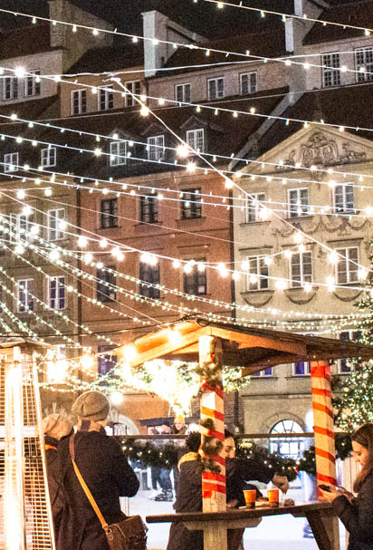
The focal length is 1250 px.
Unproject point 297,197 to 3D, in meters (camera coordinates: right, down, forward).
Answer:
(3.64, -2.53, 41.20)

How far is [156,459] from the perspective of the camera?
1534 centimetres

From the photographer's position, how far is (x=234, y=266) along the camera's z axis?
138 feet

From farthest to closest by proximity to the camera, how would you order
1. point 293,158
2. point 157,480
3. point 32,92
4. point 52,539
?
point 32,92 → point 293,158 → point 157,480 → point 52,539

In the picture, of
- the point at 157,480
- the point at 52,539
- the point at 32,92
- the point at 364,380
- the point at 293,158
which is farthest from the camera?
the point at 32,92

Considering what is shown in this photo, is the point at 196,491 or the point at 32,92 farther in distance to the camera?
the point at 32,92

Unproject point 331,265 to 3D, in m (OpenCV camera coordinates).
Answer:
(4.64, -0.33, 40.24)

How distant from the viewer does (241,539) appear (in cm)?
1045

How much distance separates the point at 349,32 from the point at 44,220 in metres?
12.9

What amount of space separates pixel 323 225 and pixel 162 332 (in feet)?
103

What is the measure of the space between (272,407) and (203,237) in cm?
621

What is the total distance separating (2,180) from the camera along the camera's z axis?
4689cm

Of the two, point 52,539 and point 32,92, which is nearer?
point 52,539

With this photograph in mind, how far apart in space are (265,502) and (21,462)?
212 centimetres

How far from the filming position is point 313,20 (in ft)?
131

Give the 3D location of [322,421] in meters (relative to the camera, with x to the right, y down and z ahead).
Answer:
(1.03, 1.10, 9.63)

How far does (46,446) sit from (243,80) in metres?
37.9

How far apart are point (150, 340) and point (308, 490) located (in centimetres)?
541

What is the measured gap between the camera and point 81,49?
50648 millimetres

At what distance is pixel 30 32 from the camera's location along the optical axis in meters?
52.2

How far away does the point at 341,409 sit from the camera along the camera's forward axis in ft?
100

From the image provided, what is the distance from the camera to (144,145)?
145 feet
